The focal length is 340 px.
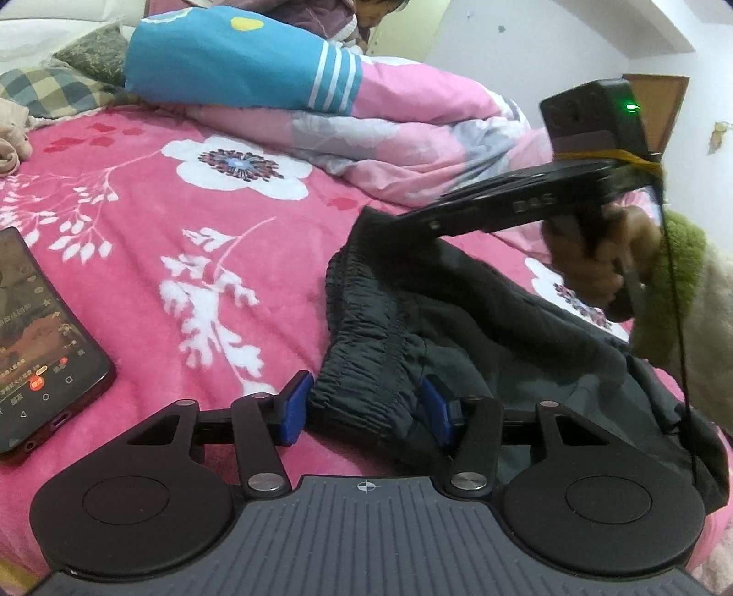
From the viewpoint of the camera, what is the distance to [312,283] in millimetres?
242

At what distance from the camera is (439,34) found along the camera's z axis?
1859 millimetres

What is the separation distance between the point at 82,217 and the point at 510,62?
9.034ft

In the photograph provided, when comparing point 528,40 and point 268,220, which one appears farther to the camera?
point 528,40

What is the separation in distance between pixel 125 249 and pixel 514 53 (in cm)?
278.5

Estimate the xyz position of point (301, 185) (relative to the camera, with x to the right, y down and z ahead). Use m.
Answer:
(-0.090, -0.158, 0.444)

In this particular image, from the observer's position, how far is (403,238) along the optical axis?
7.85 inches

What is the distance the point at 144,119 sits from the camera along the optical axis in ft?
1.515

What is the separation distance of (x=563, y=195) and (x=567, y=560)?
159 mm

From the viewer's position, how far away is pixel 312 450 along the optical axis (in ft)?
0.428

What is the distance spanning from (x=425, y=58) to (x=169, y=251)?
7.285 feet

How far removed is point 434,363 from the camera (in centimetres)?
16.8

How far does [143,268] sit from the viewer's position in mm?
176

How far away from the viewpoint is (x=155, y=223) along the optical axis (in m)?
0.224

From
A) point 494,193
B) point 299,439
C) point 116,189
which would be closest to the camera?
point 299,439

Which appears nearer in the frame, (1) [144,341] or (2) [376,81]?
(1) [144,341]

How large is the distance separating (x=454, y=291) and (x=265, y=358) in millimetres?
124

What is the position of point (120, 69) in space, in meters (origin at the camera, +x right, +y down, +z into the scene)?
(-0.535, -0.501, 0.464)

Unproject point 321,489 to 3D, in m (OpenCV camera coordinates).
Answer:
(-0.009, 0.036, 0.058)

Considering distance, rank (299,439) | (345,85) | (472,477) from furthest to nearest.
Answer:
(345,85)
(299,439)
(472,477)

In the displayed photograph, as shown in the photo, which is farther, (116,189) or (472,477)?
(116,189)

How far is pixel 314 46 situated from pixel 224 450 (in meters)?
0.591

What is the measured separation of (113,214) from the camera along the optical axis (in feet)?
0.695
